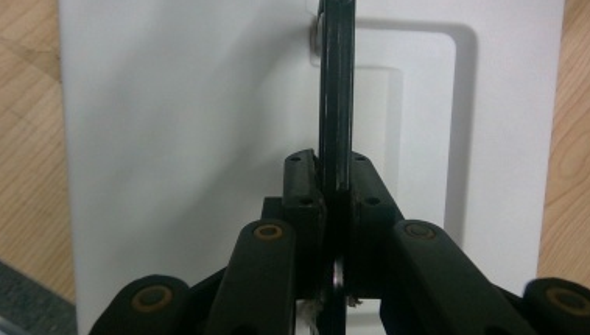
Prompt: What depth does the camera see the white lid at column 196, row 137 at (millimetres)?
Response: 143 mm

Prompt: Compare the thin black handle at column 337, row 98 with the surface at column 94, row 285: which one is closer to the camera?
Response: the thin black handle at column 337, row 98

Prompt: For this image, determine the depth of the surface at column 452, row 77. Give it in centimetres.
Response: 15 cm

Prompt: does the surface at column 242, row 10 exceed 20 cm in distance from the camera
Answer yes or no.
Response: no

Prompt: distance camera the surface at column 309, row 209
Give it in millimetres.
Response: 78 mm

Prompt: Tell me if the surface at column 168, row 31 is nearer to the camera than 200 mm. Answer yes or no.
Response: yes

